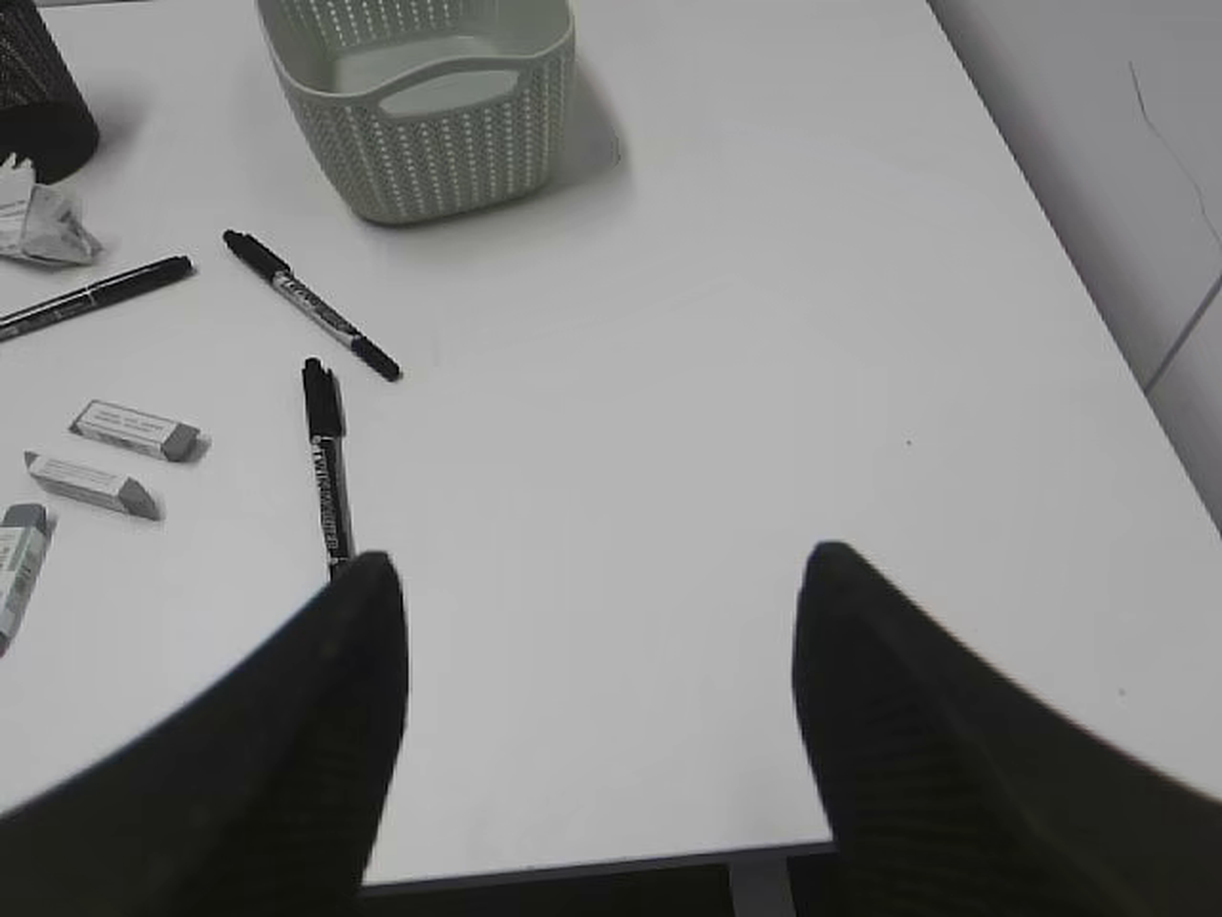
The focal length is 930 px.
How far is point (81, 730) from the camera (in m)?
0.351
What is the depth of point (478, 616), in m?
0.374
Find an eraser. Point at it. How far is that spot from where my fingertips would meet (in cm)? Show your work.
Where the fingertips would meet: pixel (605, 619), depth ≈ 12.1 cm
Eraser: pixel (111, 425), depth ≈ 42.3 cm
Ahead = object depth - fingertip depth = 42.3 - 12.1 = 30.2 cm
Right of the fingertips ≈ -22.4 cm
Down from the fingertips ≈ -2.4 cm
Total distance = sqrt(ahead^2 + right^2 + down^2) = sqrt(30.2^2 + (-22.4)^2 + (-2.4)^2) = 37.7 cm
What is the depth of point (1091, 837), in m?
0.062
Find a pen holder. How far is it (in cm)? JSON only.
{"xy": [48, 128], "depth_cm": 53.0}
